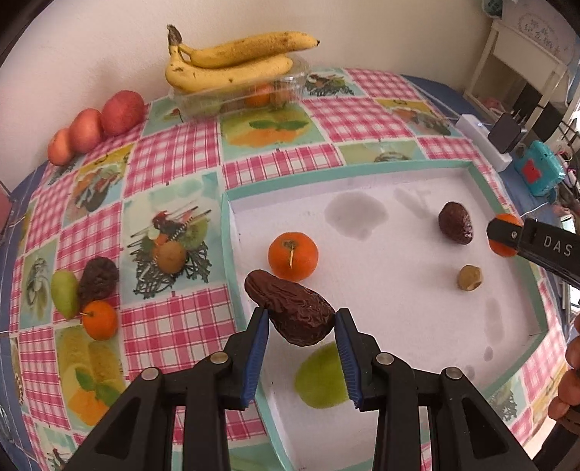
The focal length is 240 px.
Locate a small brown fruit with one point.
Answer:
[470, 278]

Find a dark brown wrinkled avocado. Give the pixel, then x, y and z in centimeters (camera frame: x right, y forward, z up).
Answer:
(291, 308), at (0.1, 11.5, -3.7)

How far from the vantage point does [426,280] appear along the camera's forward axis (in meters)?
0.179

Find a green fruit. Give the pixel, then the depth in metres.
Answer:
(322,377), 0.118 metres

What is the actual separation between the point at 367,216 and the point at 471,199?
6.20 inches

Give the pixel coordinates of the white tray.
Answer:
(410,174)

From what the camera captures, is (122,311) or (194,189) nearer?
(122,311)

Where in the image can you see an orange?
(100, 320)

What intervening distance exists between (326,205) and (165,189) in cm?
16.8

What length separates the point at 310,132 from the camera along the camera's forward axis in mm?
259

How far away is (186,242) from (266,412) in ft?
0.507

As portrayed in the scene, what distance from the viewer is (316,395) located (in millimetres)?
115

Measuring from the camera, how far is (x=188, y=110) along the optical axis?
25.5cm

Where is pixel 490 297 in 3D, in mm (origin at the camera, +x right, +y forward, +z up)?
(205, 168, -60)

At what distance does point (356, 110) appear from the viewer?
296mm

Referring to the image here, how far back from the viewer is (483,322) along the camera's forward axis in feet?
0.516

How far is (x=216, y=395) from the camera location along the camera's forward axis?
0.056m

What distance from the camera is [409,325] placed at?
16.1 centimetres

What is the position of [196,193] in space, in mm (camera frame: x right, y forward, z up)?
(-93, 221, 44)

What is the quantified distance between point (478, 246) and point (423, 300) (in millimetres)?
106

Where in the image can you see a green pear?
(65,292)

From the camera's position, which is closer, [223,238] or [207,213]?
[223,238]

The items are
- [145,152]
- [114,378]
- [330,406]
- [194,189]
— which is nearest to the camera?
[330,406]
